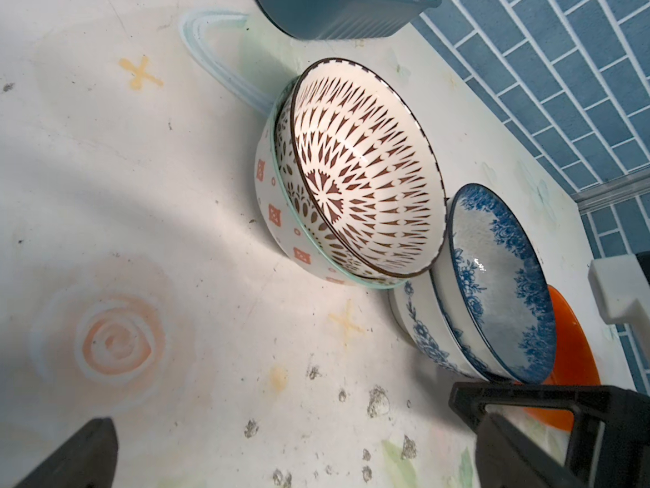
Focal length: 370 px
(1) What's the forward offset of the plain orange bowl near x=574, y=370 from the fingertips along the tool axis, in cm?
Solution: 15.9
(2) How far ahead of your fingertips is the patterned bowl near x=489, y=277, counting only the way the gripper faces, in cm?
Solution: 16.9
(3) teleop check: sideways distance from claw to the plain orange bowl near x=574, y=370, in cm?
Solution: right 23.5
(4) For the next grasp on the patterned bowl near x=489, y=277, shift left or shift right?
Solution: right
